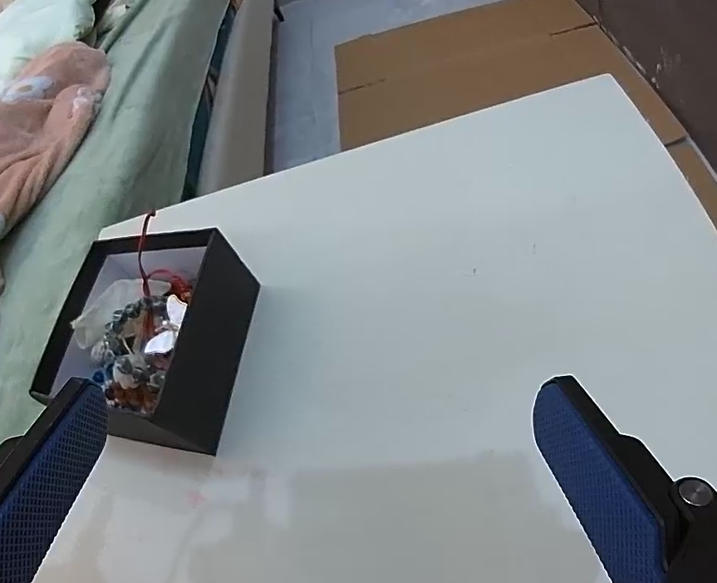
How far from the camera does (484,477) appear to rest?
215 mm

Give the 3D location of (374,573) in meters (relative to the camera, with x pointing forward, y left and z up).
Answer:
(0.205, -0.009, -0.126)

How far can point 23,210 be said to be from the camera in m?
0.468

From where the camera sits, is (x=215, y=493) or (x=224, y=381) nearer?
(x=215, y=493)

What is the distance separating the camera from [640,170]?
0.265m

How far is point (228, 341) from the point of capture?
0.279 m

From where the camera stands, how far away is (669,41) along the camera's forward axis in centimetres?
71.0

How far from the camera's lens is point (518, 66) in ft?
3.298

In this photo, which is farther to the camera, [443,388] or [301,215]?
[301,215]

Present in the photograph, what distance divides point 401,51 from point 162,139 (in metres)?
0.810

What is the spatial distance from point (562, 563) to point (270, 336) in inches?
7.81

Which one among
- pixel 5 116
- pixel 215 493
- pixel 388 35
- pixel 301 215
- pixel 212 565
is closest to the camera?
pixel 212 565

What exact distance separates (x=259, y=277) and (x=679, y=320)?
0.245 meters

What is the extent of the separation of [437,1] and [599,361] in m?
1.342

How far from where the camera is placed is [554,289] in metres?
0.251

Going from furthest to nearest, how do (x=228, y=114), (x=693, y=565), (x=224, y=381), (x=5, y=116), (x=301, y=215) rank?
(x=228, y=114), (x=5, y=116), (x=301, y=215), (x=224, y=381), (x=693, y=565)

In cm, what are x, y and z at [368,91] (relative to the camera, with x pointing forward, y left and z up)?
(112.2, -2.8, 46.0)

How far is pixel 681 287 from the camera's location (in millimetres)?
222

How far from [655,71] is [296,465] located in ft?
3.197

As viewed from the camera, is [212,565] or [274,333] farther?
[274,333]

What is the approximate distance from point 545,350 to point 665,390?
63 mm

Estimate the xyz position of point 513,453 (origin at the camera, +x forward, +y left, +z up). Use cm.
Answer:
(21.7, -7.0, -7.4)

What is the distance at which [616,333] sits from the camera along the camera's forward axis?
22.6 cm
